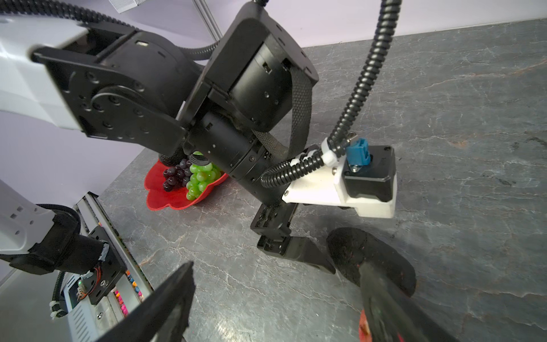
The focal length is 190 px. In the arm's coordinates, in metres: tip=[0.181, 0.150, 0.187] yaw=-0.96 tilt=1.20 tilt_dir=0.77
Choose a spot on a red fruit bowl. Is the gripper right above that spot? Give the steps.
Red fruit bowl: pixel (160, 198)
Spot straight below the gripper: (331, 308)
Offset right in the picture ≈ -0.317 m
Offset up in the picture ≈ 0.188 m
Picture right, in the arm's axes = (cos(yaw), sin(yaw)) = (cos(-0.96), sin(-0.96)) = (0.574, -0.819)
Picture up, in the arm's axes = (-sin(yaw), cos(yaw)) = (0.819, 0.574)
Move = offset right × picture right + offset up × picture up = -0.317 × (0.574, -0.819) + 0.188 × (0.819, 0.574) = (-0.028, 0.368) m
Target = tip + move = (0.181, 0.150) + (-0.028, 0.368) = (0.153, 0.518) m
Distance to move = √((-0.028)² + 0.368²) = 0.369 m
Lined up (within 0.02 m)? 0.369 ≥ 0.02, so no
